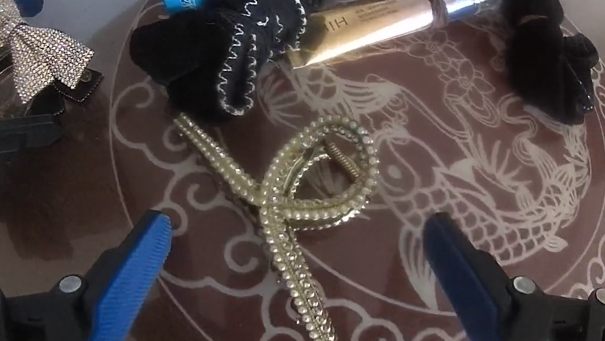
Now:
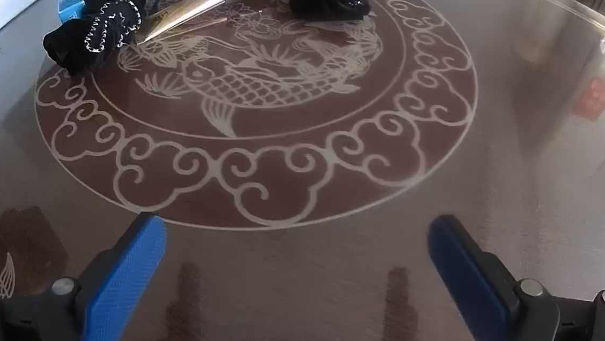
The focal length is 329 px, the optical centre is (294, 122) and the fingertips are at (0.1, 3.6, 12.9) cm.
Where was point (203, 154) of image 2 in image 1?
[393, 331]
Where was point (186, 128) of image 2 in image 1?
[375, 281]
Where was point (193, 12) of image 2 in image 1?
[385, 32]
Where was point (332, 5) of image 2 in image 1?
[568, 103]
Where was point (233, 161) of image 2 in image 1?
out of view
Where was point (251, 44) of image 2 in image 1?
[466, 128]
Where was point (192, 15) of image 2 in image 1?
[383, 39]
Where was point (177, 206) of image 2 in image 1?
out of view
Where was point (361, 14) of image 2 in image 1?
[583, 118]
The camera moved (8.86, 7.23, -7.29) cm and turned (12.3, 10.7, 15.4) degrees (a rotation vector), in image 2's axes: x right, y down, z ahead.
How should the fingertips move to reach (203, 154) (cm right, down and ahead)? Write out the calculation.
Same point in image 1: (393, 331)
Lens distortion: too large to triangulate
Depth by eye ≈ 16.4 cm
Right of the camera ≈ -4.7 cm
Down from the camera ≈ 1.6 cm
Offset = (right, down, depth) − fingertips = (-4.7, 1.6, 16.4) − (0.1, 3.6, 12.9) = (-4.8, -2.0, 3.5) cm
Is that point where the fingertips would close? no
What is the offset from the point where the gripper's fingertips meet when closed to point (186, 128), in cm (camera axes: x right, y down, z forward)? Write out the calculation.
Same point in image 1: (375, 281)
Lens distortion: significant, but it mostly cancels in the depth
With the camera's turn undone = (375, 281) rotated by (-12.3, -10.7, -15.4) degrees = (371, 346)
Shift in y = 346 − 128 = 218 px
Pixels from centre = 346 − 122 = 224 px
Depth = (focal length × move down − pixels from centre × move ahead) ÷ shift = (329 × 7.23 − 224 × (-7.29)) ÷ 218 = (2378.67 − (-1632.96)) ÷ 218 = 4011.63 ÷ 218 = 18.4 cm
Right of the camera ≈ -6.2 cm
Down from the camera ≈ 0.3 cm
Offset = (right, down, depth) − fingertips = (-6.2, 0.3, 18.4) − (0.1, 3.6, 12.9) = (-6.3, -3.3, 5.5) cm
Is that point where the fingertips would close? no
